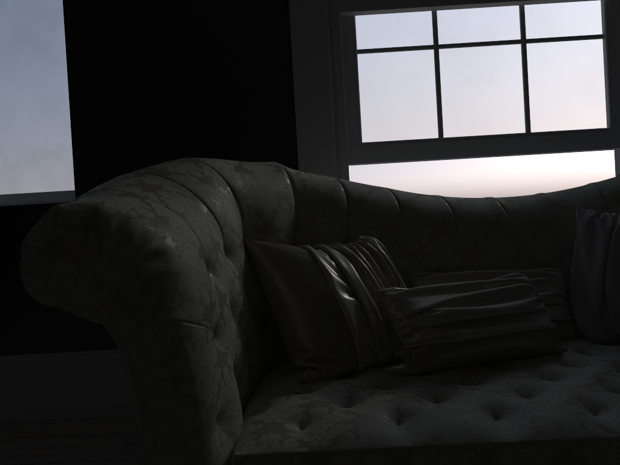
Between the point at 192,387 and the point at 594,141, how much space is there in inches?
93.4

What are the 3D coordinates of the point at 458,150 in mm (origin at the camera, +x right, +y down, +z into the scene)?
(722, -453, 2619)

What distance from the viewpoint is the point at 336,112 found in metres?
2.59

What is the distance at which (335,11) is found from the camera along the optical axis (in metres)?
2.56

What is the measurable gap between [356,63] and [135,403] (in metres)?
2.05

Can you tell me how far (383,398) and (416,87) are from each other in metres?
1.82

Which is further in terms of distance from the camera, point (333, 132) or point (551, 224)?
point (333, 132)

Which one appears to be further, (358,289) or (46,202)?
(46,202)

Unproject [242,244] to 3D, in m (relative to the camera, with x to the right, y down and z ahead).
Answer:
(-0.20, 0.01, 1.63)

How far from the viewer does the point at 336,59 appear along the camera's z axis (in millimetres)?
2565

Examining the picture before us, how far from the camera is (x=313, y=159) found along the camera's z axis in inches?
100

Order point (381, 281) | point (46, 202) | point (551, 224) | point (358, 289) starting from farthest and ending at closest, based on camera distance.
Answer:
point (46, 202), point (551, 224), point (381, 281), point (358, 289)

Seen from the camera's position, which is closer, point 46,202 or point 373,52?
point 373,52

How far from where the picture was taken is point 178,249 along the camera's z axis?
1.12m

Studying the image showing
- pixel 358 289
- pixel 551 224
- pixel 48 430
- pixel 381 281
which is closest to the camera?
pixel 358 289

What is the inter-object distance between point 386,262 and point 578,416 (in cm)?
79

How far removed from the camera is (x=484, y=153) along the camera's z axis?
2.62 metres

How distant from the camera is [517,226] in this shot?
2.02 m

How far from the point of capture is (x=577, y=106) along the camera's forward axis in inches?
104

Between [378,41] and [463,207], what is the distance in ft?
3.47

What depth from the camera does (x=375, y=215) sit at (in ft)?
6.52

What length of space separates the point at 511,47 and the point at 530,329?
5.52 feet

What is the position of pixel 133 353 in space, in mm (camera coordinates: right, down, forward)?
(-341, 213, 1038)
